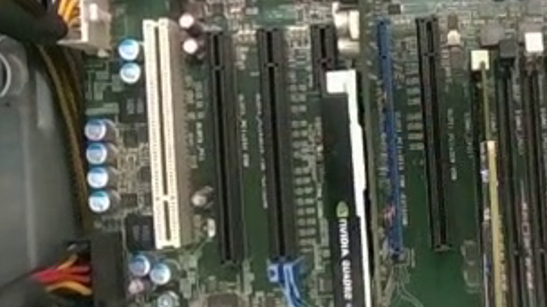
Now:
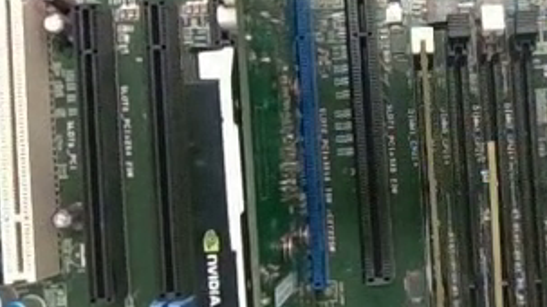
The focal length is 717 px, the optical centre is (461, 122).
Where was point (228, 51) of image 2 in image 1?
[351, 72]
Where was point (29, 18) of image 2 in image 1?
[173, 42]
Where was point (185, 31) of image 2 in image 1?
[288, 51]
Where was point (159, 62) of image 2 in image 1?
[273, 76]
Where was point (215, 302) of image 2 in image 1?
[345, 253]
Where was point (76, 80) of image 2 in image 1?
[205, 90]
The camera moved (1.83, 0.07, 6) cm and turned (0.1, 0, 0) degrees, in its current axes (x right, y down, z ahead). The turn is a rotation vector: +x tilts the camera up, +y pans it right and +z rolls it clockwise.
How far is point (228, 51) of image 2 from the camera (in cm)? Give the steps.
Match in image 1: (351, 72)
Lens distortion: small
Without the rotation = (351, 72) rotated by (-0.1, 0, 0) degrees = (351, 73)
Parallax in x = 351 − 228 = 123 px
Pixels from centre = 351 − 461 = -110 px
Depth = (focal length × move right − pixels from centre × move ahead) / parallax = (717 × 1.83 − (-110) × 6) / 123 = (1312.11 − (-660)) / 123 = 1972.11 / 123 = 16.0 cm
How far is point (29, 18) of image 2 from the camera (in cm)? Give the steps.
Match in image 1: (173, 42)
Lens distortion: too large to triangulate
Depth ≈ 20.8 cm
